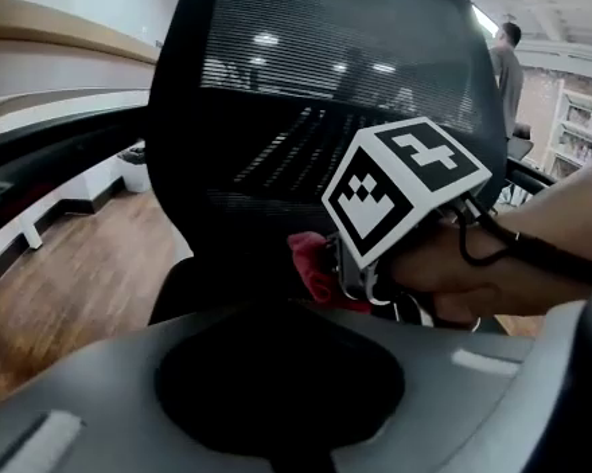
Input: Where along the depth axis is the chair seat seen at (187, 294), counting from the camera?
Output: 230 mm.
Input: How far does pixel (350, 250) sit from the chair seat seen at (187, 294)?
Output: 201 mm.
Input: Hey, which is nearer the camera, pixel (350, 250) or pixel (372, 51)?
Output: Pixel (350, 250).
